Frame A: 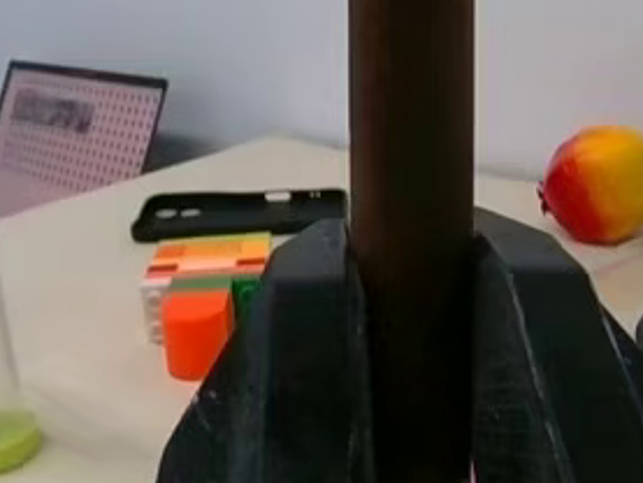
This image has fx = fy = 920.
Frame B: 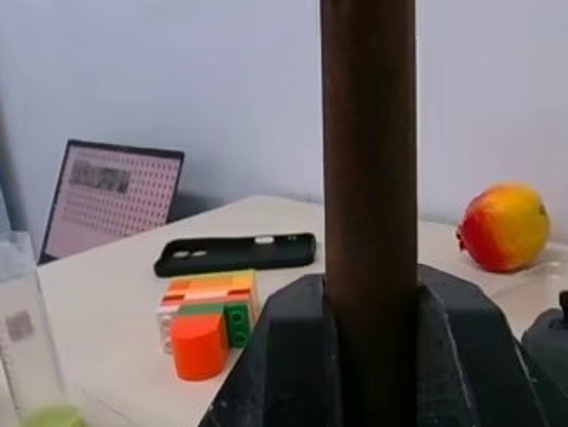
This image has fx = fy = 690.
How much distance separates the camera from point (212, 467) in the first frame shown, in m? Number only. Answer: 0.064
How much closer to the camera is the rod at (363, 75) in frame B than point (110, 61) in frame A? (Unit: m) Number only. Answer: 0.884
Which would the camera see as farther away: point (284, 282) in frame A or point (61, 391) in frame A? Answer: point (61, 391) in frame A
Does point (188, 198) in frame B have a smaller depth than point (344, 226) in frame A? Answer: No
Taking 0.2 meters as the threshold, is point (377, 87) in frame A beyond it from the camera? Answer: No
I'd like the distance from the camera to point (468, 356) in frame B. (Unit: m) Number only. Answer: 0.069
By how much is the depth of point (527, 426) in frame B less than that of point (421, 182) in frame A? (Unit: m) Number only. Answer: 0.020
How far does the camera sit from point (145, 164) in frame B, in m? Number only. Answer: 0.924
